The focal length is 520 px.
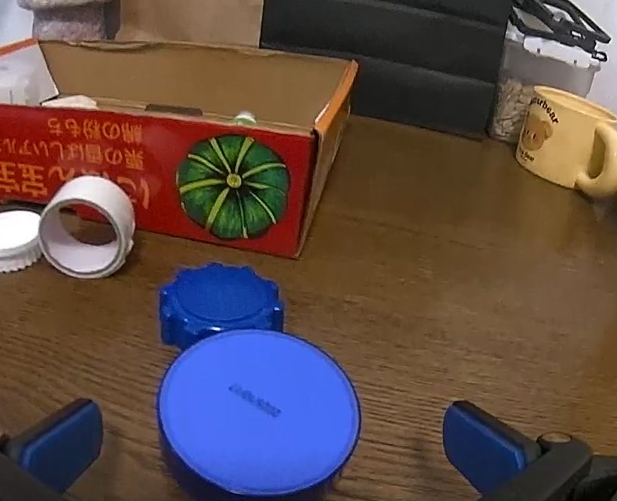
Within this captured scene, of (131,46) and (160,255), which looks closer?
(160,255)

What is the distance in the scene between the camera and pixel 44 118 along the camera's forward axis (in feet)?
0.85

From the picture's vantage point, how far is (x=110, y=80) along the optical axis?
0.48m

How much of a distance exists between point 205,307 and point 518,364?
5.83 inches

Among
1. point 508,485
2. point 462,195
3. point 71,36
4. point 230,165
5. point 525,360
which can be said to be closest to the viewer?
point 508,485

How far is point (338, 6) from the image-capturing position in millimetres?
510

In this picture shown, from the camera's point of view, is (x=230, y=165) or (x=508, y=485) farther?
(x=230, y=165)

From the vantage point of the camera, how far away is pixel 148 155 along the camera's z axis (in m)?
0.26

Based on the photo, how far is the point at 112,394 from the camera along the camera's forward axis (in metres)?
0.19

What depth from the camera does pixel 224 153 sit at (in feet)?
0.84

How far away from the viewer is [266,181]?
10.26 inches

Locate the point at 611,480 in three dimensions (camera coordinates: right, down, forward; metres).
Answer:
(0.056, 0.040, 0.077)

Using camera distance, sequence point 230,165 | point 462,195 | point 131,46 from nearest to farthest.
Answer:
point 230,165 → point 462,195 → point 131,46

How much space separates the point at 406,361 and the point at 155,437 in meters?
0.11

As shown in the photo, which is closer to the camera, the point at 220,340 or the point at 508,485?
the point at 508,485

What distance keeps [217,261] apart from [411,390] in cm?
12.3

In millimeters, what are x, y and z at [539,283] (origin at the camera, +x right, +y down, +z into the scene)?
(143, 19, 301)

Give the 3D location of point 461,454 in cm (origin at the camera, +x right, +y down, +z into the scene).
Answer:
(4.0, 5.1, 12.3)

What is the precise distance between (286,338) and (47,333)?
0.356 feet

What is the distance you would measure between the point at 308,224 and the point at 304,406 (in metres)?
0.15

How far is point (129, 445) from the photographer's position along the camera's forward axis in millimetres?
167

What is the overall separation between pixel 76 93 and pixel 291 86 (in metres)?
0.23

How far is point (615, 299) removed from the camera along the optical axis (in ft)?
0.97
